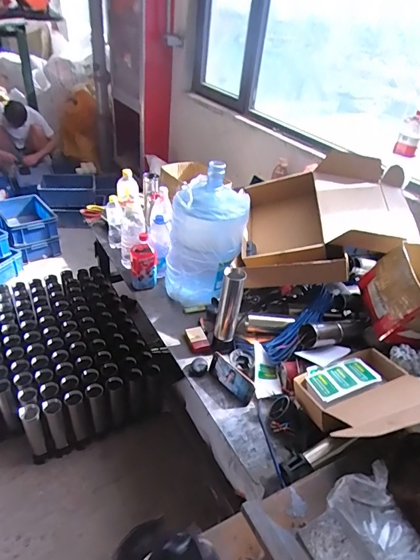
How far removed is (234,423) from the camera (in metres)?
1.029

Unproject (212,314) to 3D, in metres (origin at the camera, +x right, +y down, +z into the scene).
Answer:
(0.008, 0.125, 1.380)

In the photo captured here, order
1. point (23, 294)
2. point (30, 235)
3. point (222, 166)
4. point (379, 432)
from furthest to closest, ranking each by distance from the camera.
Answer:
point (30, 235)
point (23, 294)
point (222, 166)
point (379, 432)

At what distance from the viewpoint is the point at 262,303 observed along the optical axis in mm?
1337

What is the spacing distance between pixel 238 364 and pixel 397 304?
48.2 cm

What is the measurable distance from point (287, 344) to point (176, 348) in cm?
36.7

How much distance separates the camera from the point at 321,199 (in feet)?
4.699

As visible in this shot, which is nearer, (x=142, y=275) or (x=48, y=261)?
(x=142, y=275)

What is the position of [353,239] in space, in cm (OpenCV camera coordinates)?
(45.6, -12.7, 120.1)

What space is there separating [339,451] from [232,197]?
0.816 m

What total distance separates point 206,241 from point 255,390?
51.4cm

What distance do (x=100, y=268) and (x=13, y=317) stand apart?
51.6 cm

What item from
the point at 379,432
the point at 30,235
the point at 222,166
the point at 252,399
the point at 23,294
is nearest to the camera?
the point at 379,432

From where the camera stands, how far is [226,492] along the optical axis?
1.439 metres

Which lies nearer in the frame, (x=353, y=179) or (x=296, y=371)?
(x=296, y=371)

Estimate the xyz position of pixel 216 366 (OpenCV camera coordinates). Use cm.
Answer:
(2.1, 25.7, 113.3)

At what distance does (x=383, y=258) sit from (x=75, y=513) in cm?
144.2

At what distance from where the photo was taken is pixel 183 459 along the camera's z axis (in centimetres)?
153.5

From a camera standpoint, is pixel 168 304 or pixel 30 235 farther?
pixel 30 235

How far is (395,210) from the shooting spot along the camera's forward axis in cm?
132.9

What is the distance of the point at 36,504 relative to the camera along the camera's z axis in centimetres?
142.8

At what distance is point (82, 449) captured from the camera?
1.564m

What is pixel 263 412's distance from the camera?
1.060 m
